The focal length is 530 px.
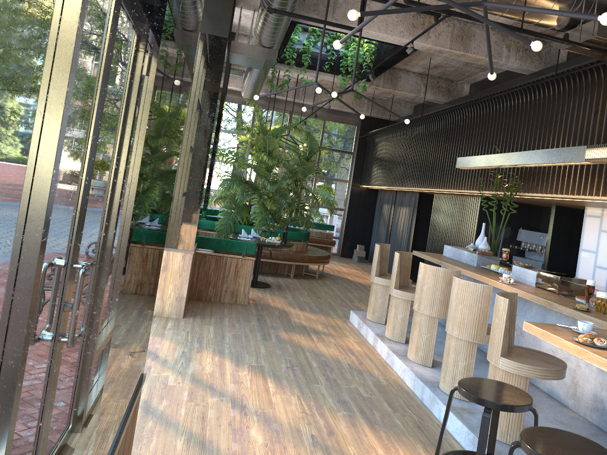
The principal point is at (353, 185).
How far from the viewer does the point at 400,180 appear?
11.7 metres

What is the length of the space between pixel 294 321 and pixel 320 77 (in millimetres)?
5585

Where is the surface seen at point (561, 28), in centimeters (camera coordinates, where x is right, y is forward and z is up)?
(195, 495, 148)

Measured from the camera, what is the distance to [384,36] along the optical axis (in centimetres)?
739

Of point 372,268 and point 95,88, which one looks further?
point 372,268

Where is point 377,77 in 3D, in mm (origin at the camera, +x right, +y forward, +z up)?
(489, 10718, 2203)

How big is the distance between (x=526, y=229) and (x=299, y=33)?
533 cm

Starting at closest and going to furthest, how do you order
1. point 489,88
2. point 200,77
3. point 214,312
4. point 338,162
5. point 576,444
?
point 576,444 → point 200,77 → point 214,312 → point 489,88 → point 338,162

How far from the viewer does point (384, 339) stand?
19.4 feet

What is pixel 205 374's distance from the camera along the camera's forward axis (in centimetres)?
442

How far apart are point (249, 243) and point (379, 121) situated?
841cm

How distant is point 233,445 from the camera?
3.31 meters

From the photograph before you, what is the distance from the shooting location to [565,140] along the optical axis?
6.22m

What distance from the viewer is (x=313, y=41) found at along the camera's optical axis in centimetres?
1006

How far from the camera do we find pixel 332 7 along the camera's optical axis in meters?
7.15

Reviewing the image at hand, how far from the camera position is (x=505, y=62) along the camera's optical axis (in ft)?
25.5

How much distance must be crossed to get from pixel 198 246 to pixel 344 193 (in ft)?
26.6

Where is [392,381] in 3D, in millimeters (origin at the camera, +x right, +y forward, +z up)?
(366, 4970, -1850)

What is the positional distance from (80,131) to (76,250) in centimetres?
28

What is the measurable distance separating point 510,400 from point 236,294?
4.96 meters

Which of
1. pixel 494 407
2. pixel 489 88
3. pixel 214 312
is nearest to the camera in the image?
pixel 494 407

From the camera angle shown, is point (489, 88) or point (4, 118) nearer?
point (4, 118)
